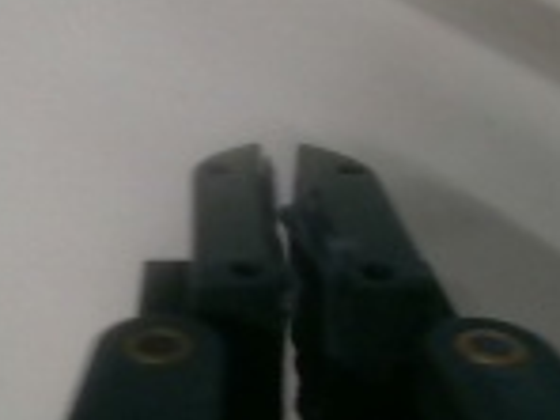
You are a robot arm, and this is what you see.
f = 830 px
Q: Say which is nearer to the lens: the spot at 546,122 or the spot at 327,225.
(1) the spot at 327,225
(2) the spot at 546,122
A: 1
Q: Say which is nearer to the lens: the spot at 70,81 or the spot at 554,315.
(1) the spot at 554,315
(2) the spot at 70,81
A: 1
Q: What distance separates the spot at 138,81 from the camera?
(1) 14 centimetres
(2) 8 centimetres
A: 1
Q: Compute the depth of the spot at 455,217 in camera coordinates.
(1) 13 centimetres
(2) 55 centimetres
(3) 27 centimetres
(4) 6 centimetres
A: 1
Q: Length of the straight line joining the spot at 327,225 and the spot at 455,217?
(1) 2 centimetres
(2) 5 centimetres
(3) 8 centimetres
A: 2
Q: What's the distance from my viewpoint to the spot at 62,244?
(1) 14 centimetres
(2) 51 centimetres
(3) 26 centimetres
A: 1
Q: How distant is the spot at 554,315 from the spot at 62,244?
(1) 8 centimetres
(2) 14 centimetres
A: 1
